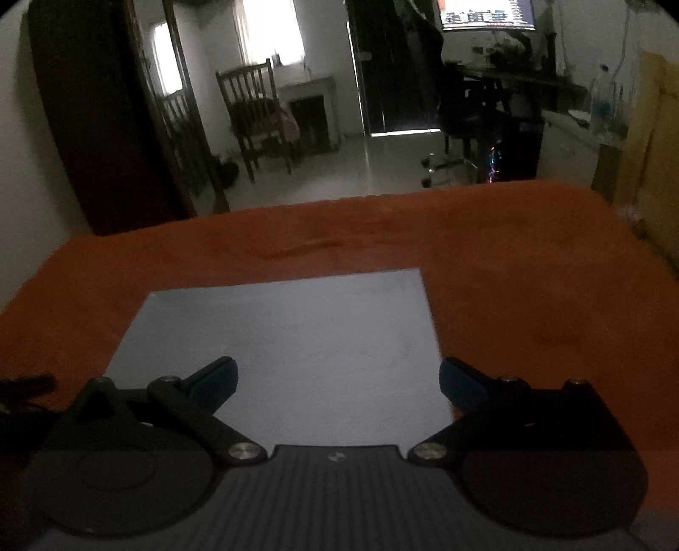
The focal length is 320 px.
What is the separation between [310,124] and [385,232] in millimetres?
2260

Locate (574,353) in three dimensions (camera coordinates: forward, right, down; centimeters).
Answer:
(38.4, 35.5, 10.5)

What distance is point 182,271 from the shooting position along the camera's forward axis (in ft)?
2.285

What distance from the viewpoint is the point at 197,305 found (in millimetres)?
375

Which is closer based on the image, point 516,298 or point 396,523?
point 396,523

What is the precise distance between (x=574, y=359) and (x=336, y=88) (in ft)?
9.549

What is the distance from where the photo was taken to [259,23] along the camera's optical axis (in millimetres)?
2116

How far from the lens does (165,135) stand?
102.7 centimetres

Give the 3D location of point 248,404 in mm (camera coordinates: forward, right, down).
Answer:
(270, -87, 110)

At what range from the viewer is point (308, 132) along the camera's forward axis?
2550 mm

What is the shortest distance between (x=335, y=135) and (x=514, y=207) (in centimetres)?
225.1

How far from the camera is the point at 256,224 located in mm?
795

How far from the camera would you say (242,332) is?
337 millimetres

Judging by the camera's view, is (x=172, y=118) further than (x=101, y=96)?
Yes

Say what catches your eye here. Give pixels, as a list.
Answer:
- board [289, 339]

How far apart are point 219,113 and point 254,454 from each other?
287.9cm

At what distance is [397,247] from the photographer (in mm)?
637

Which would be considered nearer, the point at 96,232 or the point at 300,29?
the point at 96,232
